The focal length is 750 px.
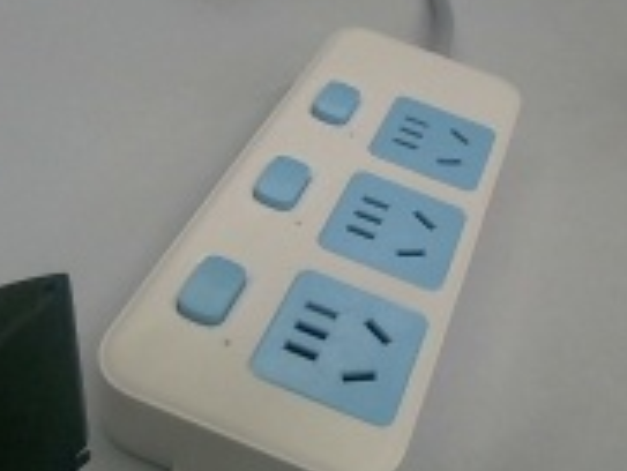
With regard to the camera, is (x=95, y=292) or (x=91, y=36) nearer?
(x=95, y=292)

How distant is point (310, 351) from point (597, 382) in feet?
0.305

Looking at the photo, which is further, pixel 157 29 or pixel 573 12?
pixel 573 12

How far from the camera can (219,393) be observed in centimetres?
16.0

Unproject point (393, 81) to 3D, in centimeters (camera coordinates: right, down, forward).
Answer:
(2.7, -5.1, 24.8)

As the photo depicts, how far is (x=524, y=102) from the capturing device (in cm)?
30.5

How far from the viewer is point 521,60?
0.327 metres

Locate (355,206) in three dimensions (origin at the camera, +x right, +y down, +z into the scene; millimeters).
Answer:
(12, -8, 204)

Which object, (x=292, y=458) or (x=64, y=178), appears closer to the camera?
(x=292, y=458)

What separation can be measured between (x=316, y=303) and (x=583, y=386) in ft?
0.281

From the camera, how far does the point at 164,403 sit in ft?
0.515

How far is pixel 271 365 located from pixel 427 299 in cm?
4.4

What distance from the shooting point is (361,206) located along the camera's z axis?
20.4 cm

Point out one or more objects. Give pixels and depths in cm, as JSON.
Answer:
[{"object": "power strip", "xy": [320, 264], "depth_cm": 18.8}]

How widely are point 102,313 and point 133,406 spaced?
0.049 m

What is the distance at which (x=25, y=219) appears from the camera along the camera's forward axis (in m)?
0.221

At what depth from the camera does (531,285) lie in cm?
23.2

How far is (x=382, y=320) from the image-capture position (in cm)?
17.8
